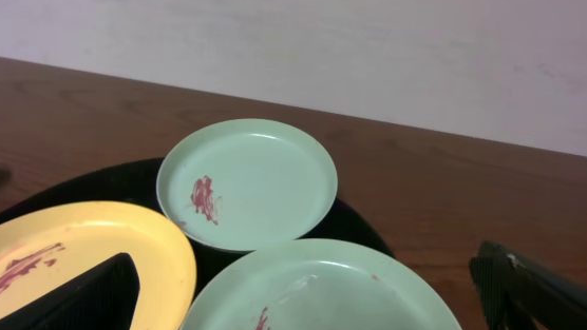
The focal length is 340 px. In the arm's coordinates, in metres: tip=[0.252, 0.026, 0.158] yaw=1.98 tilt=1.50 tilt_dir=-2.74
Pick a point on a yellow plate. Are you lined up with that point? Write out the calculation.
Yellow plate: at (61, 263)
Going straight down, the gripper lands: below the picture
Error right in the picture: about -0.173 m
Error up in the picture: about 0.129 m
Picture right, in the arm's axes = (cos(yaw), sin(yaw)) = (cos(1.98), sin(1.98)) = (-0.398, 0.917)
Picture up, in the arm's axes = (-sin(yaw), cos(yaw)) = (-0.917, -0.398)
Move = error right * picture right + error up * picture up = -0.173 * (-0.398, 0.917) + 0.129 * (-0.917, -0.398) = (-0.049, -0.210) m
New position = tip + move = (0.252, 0.026) + (-0.049, -0.210) = (0.203, -0.184) m
Length of the move = sqrt((-0.049)^2 + (-0.210)^2) = 0.216 m
Lined up (within 0.02 m)? 0.216 >= 0.02, so no
